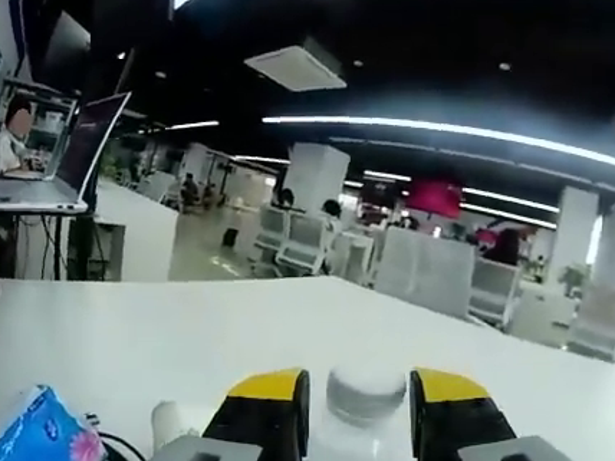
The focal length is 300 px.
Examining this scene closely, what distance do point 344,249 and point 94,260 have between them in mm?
2596

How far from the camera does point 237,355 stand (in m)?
0.426

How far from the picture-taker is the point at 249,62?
313.7 cm

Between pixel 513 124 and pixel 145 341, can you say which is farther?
pixel 513 124

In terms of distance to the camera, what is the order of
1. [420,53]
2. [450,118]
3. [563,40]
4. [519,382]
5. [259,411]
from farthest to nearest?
1. [450,118]
2. [420,53]
3. [563,40]
4. [519,382]
5. [259,411]

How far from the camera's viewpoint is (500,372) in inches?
19.31

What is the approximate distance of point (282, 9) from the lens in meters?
2.324

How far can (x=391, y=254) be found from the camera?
1451mm

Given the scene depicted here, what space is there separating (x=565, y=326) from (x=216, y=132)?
5.462m

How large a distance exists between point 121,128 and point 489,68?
5.441 m

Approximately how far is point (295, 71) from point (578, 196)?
15.380 ft

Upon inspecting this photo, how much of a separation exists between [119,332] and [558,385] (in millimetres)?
828

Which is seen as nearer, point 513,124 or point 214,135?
point 513,124

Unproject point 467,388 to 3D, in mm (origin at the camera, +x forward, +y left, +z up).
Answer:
(81, -51, -53)

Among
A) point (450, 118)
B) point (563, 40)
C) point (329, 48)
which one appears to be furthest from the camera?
point (450, 118)

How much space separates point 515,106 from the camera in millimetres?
2575

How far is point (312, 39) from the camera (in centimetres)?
267.1

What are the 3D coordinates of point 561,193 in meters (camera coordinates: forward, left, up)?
(3.630, -4.025, 0.644)

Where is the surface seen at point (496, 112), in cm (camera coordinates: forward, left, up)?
(285.1, -213.4, 140.5)

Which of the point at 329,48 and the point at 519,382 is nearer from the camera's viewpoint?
the point at 519,382

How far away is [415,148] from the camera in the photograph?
14.709ft

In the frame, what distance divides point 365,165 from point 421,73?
216.0 cm

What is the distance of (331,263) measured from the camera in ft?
10.567
